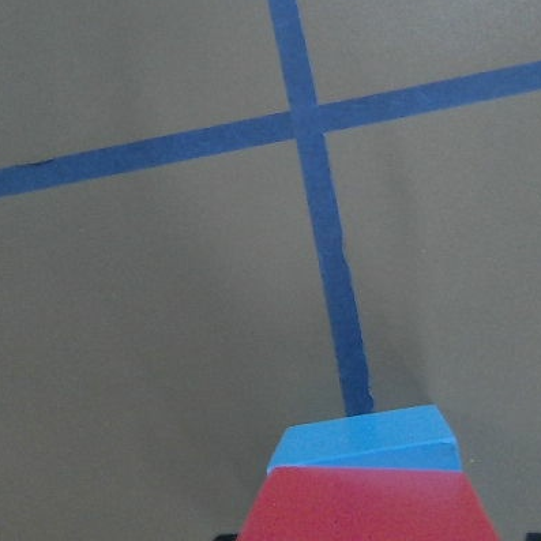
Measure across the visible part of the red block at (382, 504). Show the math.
Physical span ≈ 4.9 cm
Edge pixels: (255, 504), (478, 504)
Apparent span = 478 − 255 = 223 px
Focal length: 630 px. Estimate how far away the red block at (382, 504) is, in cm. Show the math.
Depth = focal length × physical span ÷ apparent span = 630 × 4.9 ÷ 223 = 13.8 cm
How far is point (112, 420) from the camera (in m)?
0.21
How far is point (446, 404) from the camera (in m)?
0.21
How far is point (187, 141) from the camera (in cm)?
22.0
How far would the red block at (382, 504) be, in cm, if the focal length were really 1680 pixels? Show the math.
Depth = focal length × physical span ÷ apparent span = 1680 × 4.9 ÷ 223 = 36.9 cm
